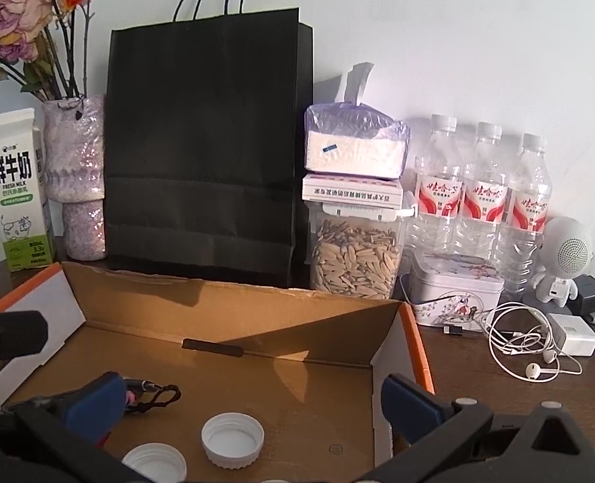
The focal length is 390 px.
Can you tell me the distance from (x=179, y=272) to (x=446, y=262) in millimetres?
324

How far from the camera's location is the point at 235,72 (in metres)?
0.40

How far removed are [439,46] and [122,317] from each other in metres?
0.49

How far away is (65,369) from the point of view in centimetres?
29.0

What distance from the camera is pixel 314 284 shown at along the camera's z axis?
450 mm

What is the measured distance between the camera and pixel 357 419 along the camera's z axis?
273mm

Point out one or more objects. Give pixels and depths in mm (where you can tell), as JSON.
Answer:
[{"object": "table", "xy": [517, 400], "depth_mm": 298}, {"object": "clear jar", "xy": [355, 261]}, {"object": "white charger", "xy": [573, 334], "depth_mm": 358}, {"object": "closed tin", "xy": [455, 289], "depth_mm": 401}]

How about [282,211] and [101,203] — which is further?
[101,203]

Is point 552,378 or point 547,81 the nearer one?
point 552,378

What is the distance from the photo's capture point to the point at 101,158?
475mm

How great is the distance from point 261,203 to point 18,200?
34.3cm

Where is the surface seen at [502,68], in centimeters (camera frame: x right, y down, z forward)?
(27.3, -23.2, 43.3)

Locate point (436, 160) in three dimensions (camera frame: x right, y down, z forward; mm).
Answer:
(173, -102, 460)

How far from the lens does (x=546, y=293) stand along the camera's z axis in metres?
0.46

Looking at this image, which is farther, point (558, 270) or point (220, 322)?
point (558, 270)

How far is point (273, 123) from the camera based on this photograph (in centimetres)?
40.5

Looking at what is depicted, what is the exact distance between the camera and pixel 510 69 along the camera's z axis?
1.412 ft
